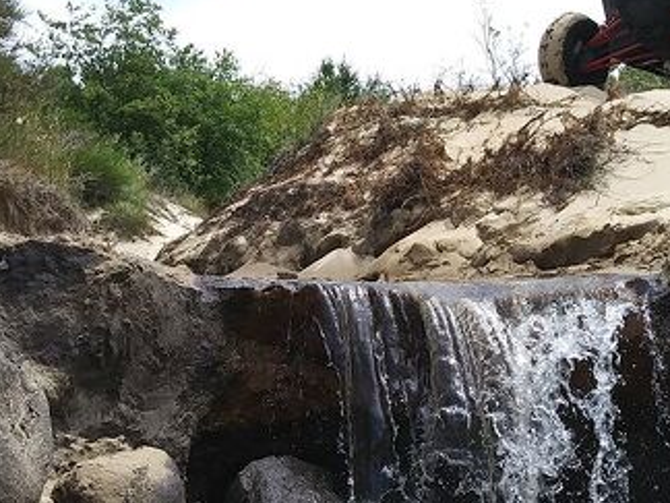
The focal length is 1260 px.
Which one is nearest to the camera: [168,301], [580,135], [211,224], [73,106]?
[168,301]

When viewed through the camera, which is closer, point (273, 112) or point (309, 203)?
point (309, 203)

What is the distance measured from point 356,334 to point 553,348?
1061 mm

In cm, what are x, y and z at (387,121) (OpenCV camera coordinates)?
(49, -119, 1164)

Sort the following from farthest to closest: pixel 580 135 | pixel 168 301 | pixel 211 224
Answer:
1. pixel 211 224
2. pixel 580 135
3. pixel 168 301

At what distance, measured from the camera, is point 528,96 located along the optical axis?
11159 millimetres

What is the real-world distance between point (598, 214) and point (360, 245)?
2.07 metres

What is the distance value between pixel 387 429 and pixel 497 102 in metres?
5.33

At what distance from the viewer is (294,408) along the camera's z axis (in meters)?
6.63

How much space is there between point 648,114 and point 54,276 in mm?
5835

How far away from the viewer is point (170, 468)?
5404 millimetres

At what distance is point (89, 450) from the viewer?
5633mm

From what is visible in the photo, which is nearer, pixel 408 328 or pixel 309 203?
pixel 408 328

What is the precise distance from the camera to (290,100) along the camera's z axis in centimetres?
2301

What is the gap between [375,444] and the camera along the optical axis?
658 centimetres

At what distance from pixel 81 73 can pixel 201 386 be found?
1355 centimetres

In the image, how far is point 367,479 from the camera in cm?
656

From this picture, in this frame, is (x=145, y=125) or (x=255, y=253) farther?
(x=145, y=125)

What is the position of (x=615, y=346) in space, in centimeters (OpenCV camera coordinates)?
(150, 51, 670)

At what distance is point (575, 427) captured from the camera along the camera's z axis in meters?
6.73

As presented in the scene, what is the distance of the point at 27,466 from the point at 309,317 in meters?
2.09

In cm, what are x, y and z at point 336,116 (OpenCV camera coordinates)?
(1, -132, 1250)

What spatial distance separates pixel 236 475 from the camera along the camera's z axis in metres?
6.51
